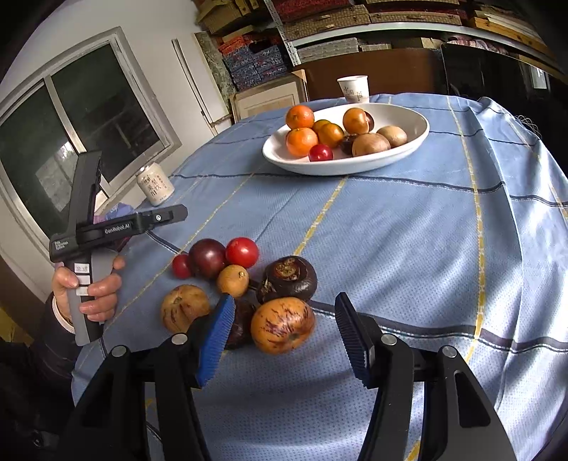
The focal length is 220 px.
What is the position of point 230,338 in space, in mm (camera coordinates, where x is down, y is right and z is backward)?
(66, -38, -136)

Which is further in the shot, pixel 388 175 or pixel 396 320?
pixel 388 175

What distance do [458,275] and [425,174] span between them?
13.7 cm

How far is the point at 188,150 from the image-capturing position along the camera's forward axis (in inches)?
53.70

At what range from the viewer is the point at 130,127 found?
1045 mm

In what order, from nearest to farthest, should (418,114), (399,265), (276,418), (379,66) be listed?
(276,418)
(399,265)
(418,114)
(379,66)

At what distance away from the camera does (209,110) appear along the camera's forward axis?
1.375 m

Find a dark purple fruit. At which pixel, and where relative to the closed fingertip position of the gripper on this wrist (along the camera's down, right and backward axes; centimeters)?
(288, 277), offset (-1.1, 0.1, -2.4)

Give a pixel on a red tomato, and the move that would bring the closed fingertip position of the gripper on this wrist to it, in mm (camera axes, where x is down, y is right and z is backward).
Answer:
[242, 251], offset (-28, -38, -57)

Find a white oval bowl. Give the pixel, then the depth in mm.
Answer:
(354, 164), 207 mm

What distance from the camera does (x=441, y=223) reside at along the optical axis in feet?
0.520

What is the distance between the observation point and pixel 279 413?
0.102m

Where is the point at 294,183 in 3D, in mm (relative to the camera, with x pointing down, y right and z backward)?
(-75, 12, -276)

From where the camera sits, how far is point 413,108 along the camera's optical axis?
0.364m

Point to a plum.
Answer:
(206,257)

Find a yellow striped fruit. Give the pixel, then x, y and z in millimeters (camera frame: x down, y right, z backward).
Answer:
(282, 325), at (49, -2, -121)

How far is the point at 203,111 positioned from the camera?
1346 mm

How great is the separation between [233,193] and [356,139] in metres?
0.193

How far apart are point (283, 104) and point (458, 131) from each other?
1.278 meters

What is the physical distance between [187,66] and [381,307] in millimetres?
1808

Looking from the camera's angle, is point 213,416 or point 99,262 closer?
point 213,416

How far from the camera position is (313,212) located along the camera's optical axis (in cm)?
22.4
